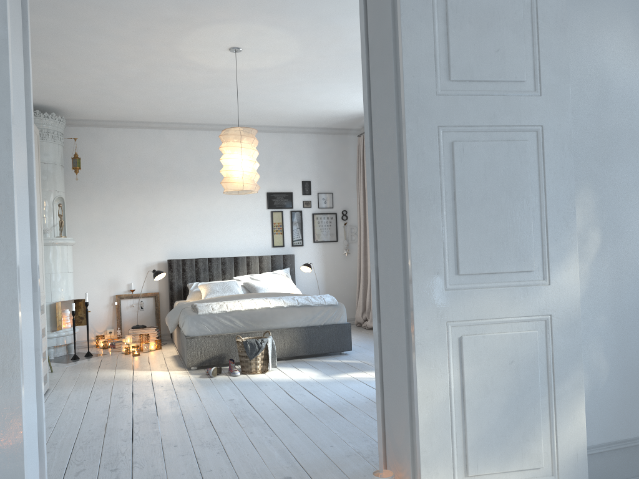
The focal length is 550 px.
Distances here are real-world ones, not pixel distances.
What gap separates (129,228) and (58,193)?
102 cm

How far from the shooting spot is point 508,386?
2058 mm

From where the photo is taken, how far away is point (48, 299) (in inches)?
239

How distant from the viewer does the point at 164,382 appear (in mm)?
4702

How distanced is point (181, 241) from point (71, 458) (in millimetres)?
4499

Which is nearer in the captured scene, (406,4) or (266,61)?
(406,4)

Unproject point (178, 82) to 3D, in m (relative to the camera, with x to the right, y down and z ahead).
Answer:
(-1.42, -1.68, 5.56)

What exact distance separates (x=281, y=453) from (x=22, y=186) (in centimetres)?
186

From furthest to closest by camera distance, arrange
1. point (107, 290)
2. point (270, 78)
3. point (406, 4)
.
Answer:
point (107, 290) → point (270, 78) → point (406, 4)

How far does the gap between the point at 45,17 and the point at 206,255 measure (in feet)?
12.6

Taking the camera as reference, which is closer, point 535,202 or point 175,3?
point 535,202

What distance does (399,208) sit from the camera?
2084 mm

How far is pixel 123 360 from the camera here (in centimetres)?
583

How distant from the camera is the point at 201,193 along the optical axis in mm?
7356

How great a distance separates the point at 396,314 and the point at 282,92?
4440 mm

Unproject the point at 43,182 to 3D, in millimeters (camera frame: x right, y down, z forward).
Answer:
(-3057, -745, 6126)

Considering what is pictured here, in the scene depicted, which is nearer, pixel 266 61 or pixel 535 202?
pixel 535 202

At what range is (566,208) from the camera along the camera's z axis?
83.0 inches

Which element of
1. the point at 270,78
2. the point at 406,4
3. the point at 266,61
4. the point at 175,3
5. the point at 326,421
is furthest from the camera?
the point at 270,78

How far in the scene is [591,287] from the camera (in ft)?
7.72

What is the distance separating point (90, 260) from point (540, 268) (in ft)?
19.9

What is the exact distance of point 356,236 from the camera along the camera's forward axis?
8035 mm

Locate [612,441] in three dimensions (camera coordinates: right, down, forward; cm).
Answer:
(125, 82, 237)
